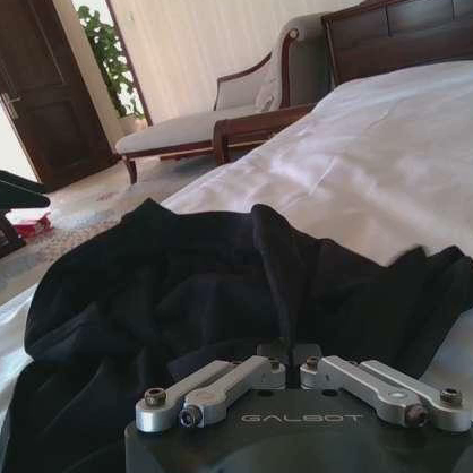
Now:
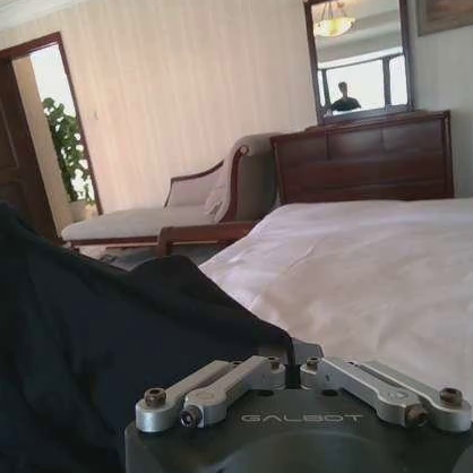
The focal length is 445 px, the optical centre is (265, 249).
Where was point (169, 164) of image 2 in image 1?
[214, 64]
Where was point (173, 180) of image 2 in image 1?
[220, 81]
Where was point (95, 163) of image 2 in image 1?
[139, 73]
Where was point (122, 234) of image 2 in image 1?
[175, 141]
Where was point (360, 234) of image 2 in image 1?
[443, 91]
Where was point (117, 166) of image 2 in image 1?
[161, 73]
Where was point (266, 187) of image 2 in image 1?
[320, 74]
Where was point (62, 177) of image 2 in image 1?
[108, 91]
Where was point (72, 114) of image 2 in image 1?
[109, 22]
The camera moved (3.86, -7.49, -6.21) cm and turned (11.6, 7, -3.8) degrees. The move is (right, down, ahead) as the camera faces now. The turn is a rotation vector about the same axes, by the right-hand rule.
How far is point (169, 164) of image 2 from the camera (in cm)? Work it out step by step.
Match in image 1: (214, 64)
Lens distortion: small
With the camera's turn undone = (214, 64) rotated by (-11.6, -7, 3.8) degrees = (172, 156)
Parallax in y = 156 - 164 = -8 px, too small to triangulate
Estimated depth: about 395.7 cm
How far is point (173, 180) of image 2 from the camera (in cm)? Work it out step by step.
Match in image 1: (220, 81)
Lens distortion: small
With the camera's turn undone = (220, 81) rotated by (-11.6, -7, 3.8) degrees = (176, 172)
Parallax in y = 172 - 180 = -8 px, too small to triangulate
Estimated depth: about 393.2 cm
